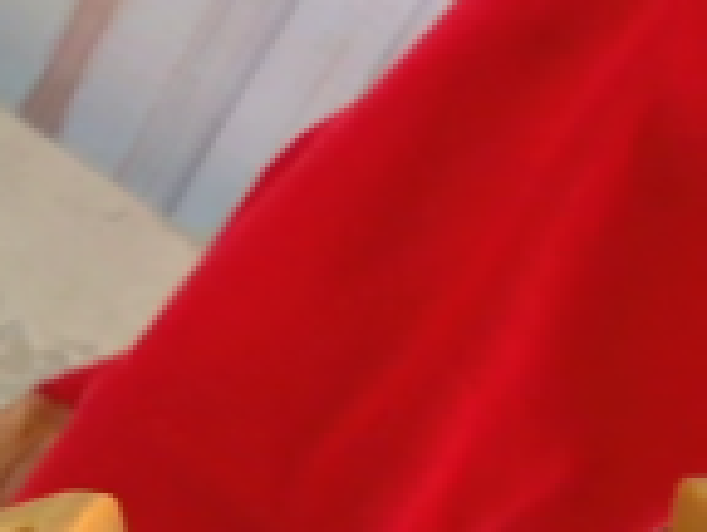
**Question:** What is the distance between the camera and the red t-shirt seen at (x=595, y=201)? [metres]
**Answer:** ~0.119m

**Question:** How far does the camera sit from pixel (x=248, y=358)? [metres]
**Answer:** ~0.134m

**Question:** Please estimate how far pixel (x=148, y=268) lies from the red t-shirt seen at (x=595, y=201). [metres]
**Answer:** ~0.528m

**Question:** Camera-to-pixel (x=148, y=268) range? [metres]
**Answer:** ~0.623m

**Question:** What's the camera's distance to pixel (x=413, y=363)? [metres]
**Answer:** ~0.127m

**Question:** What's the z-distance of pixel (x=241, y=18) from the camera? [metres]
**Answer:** ~0.672m

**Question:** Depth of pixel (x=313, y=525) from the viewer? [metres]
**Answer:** ~0.136m

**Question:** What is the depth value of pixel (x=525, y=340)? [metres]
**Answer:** ~0.125m

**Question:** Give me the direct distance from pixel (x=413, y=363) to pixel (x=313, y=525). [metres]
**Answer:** ~0.027m

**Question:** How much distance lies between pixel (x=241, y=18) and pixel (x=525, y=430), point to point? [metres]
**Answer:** ~0.585m

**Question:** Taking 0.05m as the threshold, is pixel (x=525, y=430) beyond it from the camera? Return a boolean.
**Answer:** true

